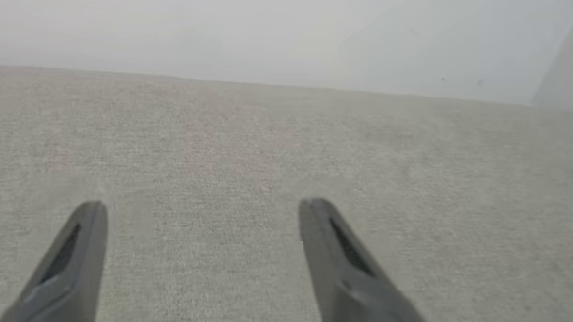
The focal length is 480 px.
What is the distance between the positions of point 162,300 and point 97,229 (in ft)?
0.434

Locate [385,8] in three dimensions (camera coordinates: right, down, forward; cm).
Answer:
(12.4, -19.6, 64.3)

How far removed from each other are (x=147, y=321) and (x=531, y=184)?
0.299 m

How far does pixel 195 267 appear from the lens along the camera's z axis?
0.775ft

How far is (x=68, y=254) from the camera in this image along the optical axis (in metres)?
0.087

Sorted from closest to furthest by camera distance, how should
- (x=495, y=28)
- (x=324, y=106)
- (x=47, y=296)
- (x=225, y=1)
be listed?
1. (x=47, y=296)
2. (x=324, y=106)
3. (x=225, y=1)
4. (x=495, y=28)

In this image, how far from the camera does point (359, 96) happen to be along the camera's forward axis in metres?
0.457

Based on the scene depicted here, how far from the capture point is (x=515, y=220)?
1.112ft

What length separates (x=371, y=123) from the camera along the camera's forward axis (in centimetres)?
41.0

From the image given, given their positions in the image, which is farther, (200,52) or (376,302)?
(200,52)

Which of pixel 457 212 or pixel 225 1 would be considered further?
pixel 225 1

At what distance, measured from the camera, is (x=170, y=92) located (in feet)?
1.254

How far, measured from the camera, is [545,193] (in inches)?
14.83

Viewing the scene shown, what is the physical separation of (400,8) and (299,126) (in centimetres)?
35.1

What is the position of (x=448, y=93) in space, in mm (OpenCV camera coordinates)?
(237, -102, 768)

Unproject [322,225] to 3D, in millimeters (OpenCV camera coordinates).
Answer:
(6, 12, 96)

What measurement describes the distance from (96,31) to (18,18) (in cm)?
8.4

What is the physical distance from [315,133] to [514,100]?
56.3 centimetres

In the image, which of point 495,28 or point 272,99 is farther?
point 495,28

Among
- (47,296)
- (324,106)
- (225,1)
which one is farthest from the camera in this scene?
(225,1)

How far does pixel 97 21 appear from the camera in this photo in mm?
513

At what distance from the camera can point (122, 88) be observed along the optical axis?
37.1 cm

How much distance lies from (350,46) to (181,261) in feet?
1.588
